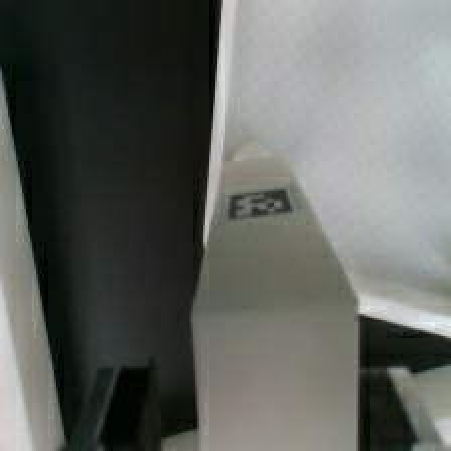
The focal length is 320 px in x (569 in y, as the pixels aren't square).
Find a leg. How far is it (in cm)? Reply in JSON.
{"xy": [272, 323], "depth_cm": 6.0}
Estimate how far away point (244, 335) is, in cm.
6.1
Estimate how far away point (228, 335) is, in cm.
6.0
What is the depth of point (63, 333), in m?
0.209
